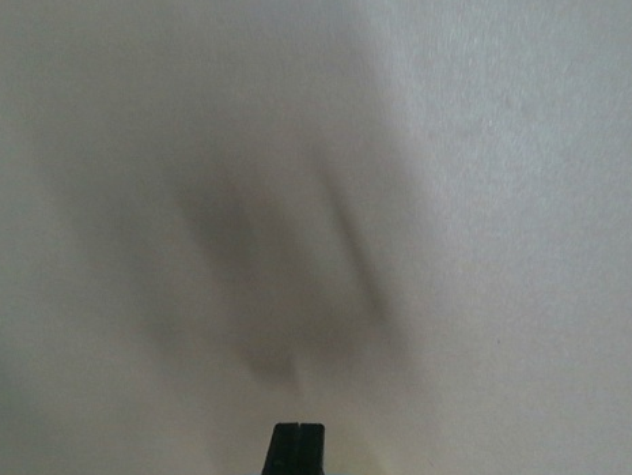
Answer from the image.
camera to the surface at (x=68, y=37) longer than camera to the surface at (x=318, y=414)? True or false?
false
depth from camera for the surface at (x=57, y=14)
159 mm
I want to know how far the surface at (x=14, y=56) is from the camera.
163 mm
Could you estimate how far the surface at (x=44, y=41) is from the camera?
161 mm
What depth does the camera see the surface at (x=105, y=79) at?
163 mm
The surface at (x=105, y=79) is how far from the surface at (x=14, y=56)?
28 mm
